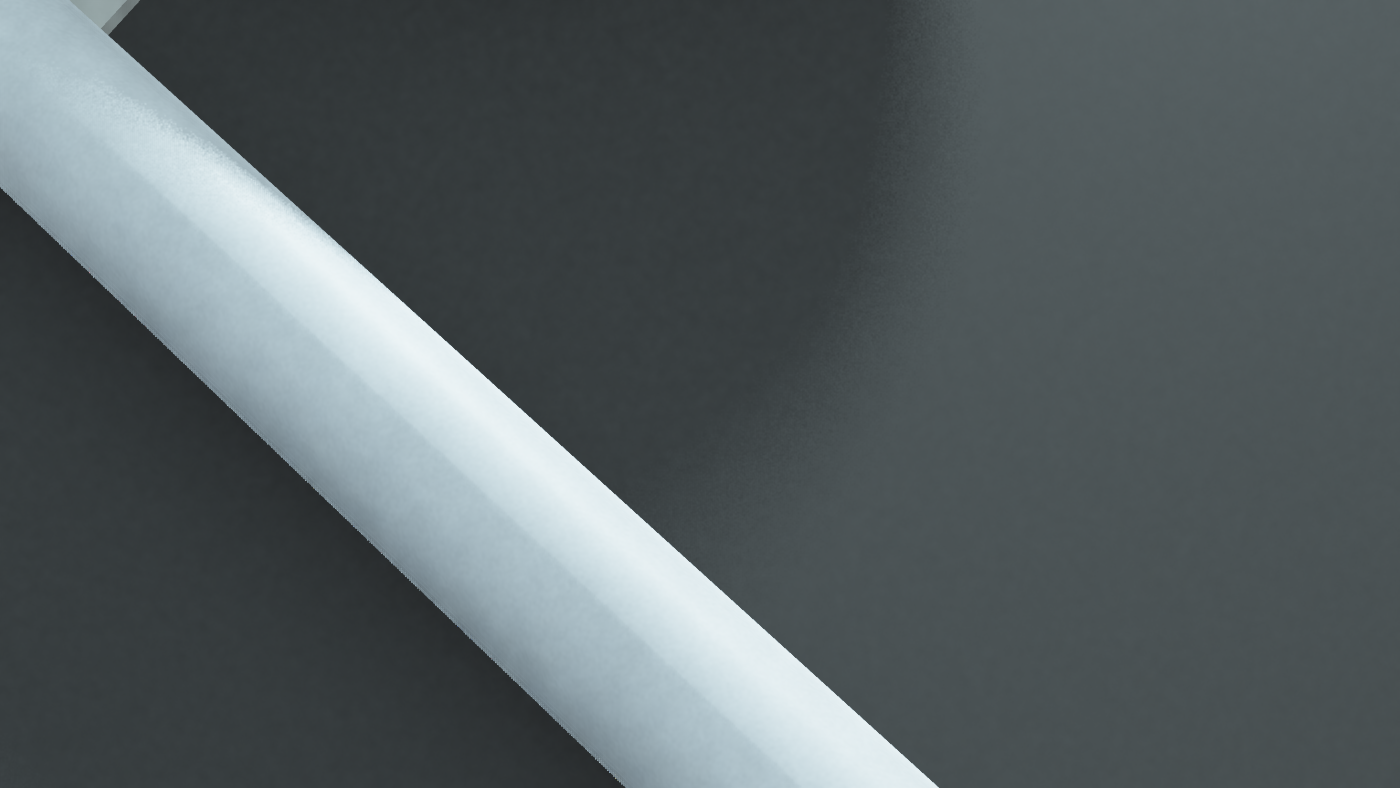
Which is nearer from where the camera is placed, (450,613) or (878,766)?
(878,766)

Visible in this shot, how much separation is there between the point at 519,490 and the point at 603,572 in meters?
0.016

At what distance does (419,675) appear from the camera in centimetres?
44.6

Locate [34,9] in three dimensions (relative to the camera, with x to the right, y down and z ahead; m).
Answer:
(-0.089, -0.052, 0.478)

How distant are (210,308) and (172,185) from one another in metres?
0.019

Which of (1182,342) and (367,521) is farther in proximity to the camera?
(1182,342)

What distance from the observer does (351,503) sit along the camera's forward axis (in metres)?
0.440

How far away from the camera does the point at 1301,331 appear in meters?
0.478

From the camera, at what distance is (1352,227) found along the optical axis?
48.9 cm

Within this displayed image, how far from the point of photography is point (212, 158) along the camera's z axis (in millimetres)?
463

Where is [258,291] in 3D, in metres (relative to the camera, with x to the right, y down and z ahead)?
(-0.055, -0.013, 0.448)

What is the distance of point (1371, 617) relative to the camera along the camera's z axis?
45.0 centimetres

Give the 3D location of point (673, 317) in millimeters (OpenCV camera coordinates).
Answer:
(-4, -10, 480)

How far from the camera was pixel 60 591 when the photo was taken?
0.454 metres

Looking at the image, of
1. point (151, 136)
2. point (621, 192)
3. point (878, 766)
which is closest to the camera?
point (878, 766)

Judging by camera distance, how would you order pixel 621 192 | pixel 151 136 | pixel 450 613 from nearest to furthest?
pixel 450 613, pixel 151 136, pixel 621 192

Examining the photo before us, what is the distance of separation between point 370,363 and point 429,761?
0.163 feet

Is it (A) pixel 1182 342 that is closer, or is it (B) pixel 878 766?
(B) pixel 878 766

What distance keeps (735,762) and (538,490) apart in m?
0.044

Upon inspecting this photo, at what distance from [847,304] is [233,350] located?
85 mm

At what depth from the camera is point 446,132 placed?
501 mm

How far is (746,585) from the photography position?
45.4 cm

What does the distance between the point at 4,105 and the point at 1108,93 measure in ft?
0.503
